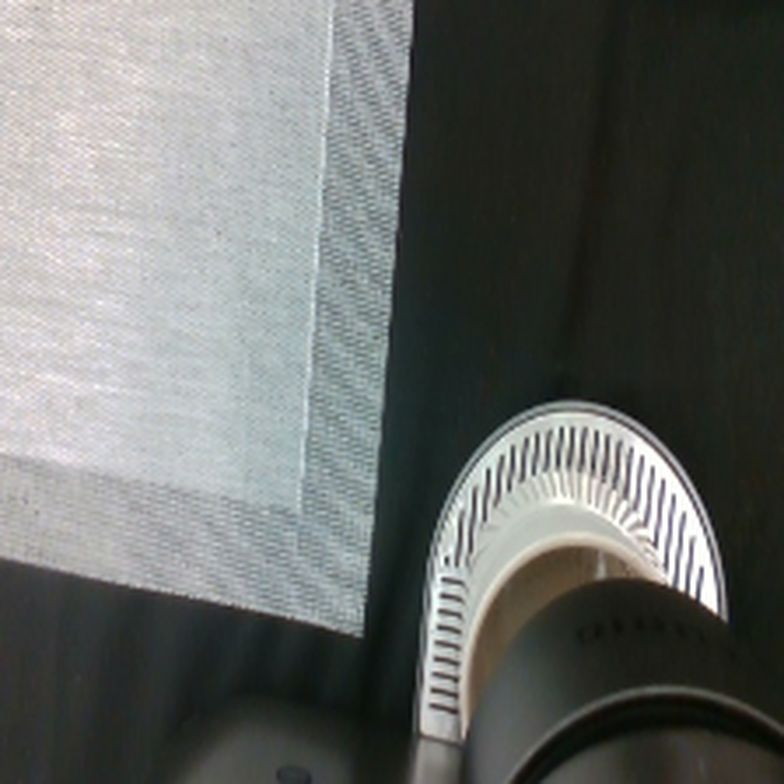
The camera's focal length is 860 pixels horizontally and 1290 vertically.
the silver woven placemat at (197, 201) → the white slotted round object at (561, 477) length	0.219 m
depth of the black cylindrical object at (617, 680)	0.202 m
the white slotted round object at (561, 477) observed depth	0.427 m
